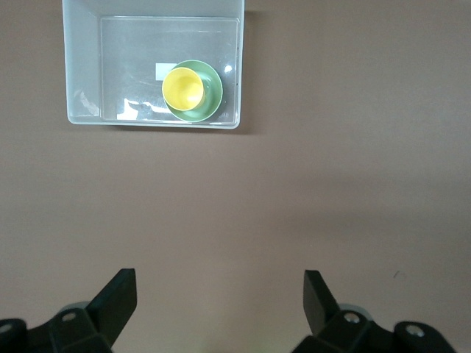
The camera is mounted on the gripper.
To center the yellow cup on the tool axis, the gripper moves 9.3 cm to the left and 20.2 cm up.
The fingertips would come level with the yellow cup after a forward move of 38.1 cm.
